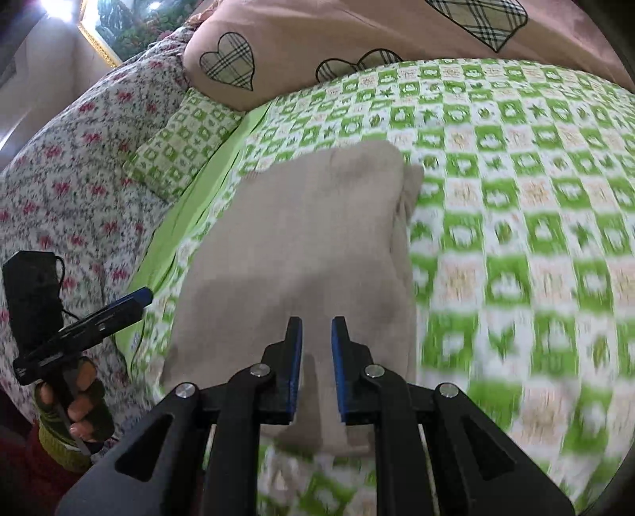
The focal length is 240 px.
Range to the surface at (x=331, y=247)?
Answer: ~0.168 m.
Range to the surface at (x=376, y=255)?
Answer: ~0.148 m.
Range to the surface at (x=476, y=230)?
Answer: ~0.176 m.
